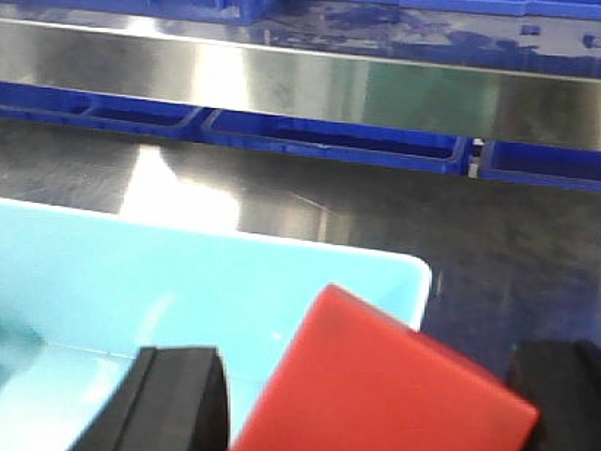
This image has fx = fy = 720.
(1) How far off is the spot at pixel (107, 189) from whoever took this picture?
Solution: 593 mm
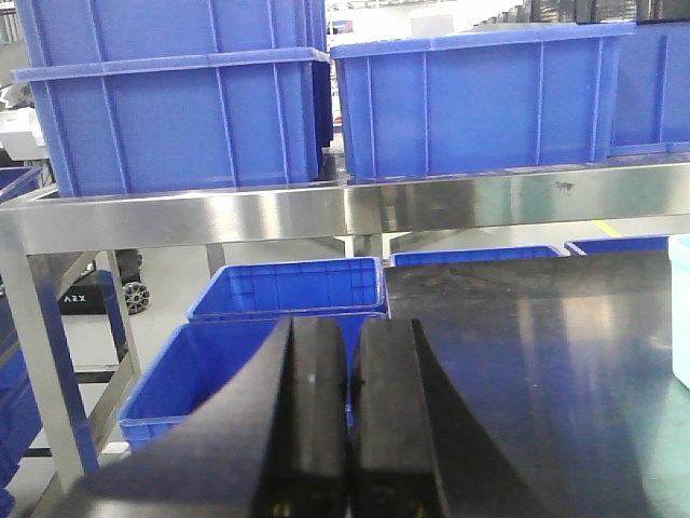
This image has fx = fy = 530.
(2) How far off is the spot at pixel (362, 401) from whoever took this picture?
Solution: 88 mm
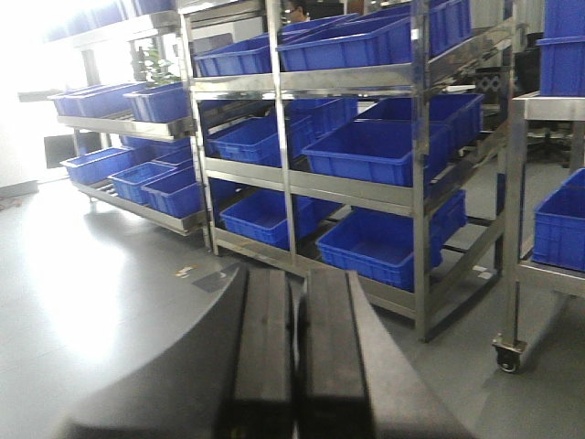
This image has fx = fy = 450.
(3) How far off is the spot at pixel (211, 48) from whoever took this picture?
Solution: 2374 mm
